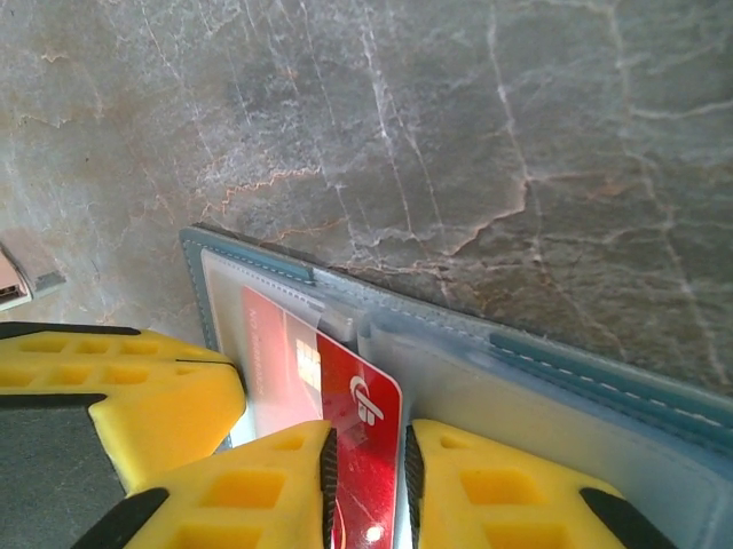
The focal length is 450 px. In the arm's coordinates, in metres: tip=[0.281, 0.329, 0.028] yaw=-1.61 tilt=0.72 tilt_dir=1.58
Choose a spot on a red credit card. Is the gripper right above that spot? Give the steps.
Red credit card: pixel (301, 374)
Going straight down, the gripper lands at: (379, 433)
Offset right in the image: about -0.025 m
Offset up in the image: about 0.002 m
Image right, in the arm's axes = (cos(yaw), sin(yaw)) = (cos(-1.61), sin(-1.61)) = (-0.039, -0.999)
Image up, in the arm's axes = (-sin(yaw), cos(yaw)) = (0.999, -0.039)
Move = offset right * image right + offset up * image up = -0.025 * (-0.039, -0.999) + 0.002 * (0.999, -0.039) = (0.003, 0.025) m
New position = tip + move = (0.281, 0.329) + (0.003, 0.025) = (0.284, 0.354) m
Distance to move = sqrt(0.003^2 + 0.025^2) = 0.025 m
Lined up (within 0.02 m)? 0.025 >= 0.02, so no
